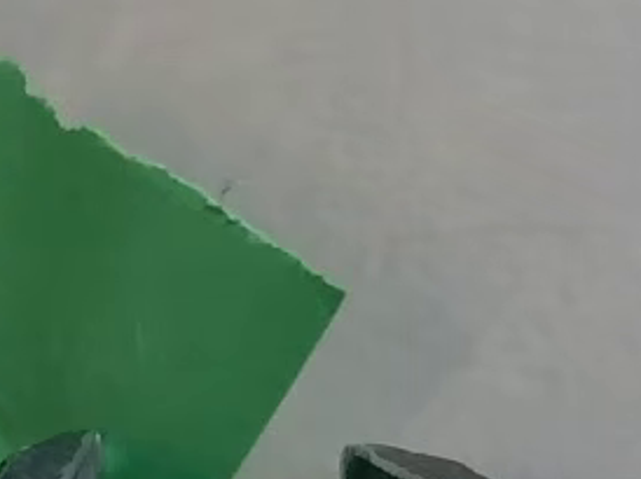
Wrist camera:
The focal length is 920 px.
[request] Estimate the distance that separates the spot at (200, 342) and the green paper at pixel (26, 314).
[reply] The distance from the spot at (200, 342) to the green paper at pixel (26, 314) is 2.9 cm.
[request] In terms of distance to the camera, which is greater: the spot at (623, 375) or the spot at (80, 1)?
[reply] Between the spot at (80, 1) and the spot at (623, 375), the one that lies farther from the camera is the spot at (80, 1).
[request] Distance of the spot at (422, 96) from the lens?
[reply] From where the picture was taken, the spot at (422, 96) is about 13.2 cm away.
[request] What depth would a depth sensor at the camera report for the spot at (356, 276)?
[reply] In this image, the depth of the spot at (356, 276) is roughly 12.0 cm.
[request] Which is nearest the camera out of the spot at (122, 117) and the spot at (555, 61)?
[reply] Depth-wise, of the spot at (122, 117) and the spot at (555, 61), the nearer is the spot at (555, 61).
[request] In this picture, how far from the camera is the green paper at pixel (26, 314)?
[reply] The range from the camera to the green paper at pixel (26, 314) is 12.5 cm.
